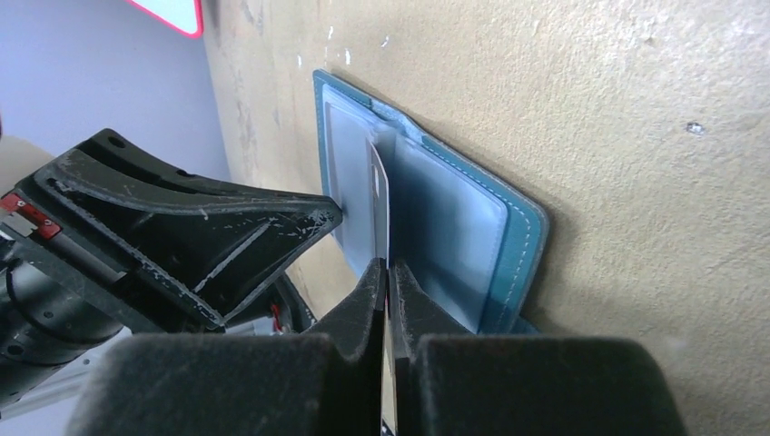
For the next grasp on the pink-edged whiteboard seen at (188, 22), shift left or shift right? Format: JSON
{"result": "left"}
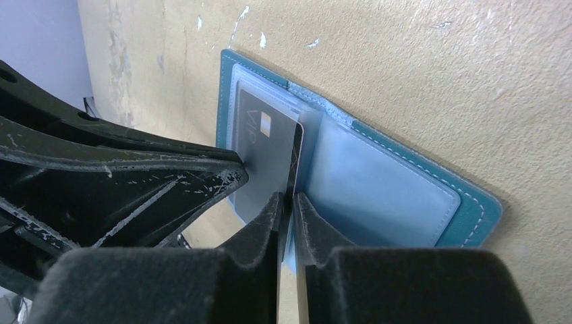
For the next grasp on the dark grey credit card, shift left or shift right? Format: JSON
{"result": "left"}
